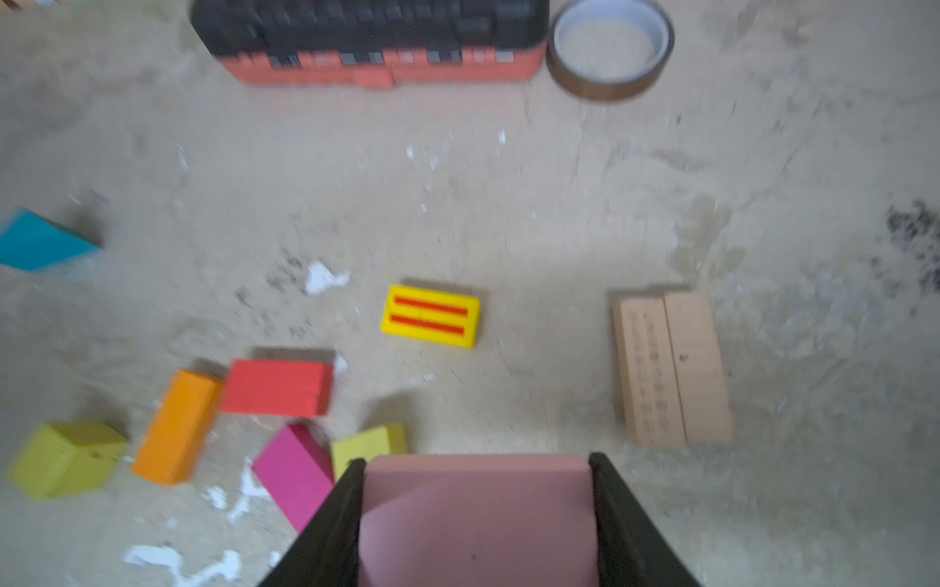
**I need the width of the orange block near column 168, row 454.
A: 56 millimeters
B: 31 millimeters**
B

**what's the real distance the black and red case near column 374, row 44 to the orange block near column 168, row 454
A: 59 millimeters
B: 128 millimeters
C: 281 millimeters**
C

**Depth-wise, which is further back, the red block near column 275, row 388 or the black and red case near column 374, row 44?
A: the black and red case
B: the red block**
A

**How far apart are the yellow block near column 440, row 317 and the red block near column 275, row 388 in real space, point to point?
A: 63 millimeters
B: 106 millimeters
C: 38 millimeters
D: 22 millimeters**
B

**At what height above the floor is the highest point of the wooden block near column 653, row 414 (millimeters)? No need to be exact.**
16 millimeters.

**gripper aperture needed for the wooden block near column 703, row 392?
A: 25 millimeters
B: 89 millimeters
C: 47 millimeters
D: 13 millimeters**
A

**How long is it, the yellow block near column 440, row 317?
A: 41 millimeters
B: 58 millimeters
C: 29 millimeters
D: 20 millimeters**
B

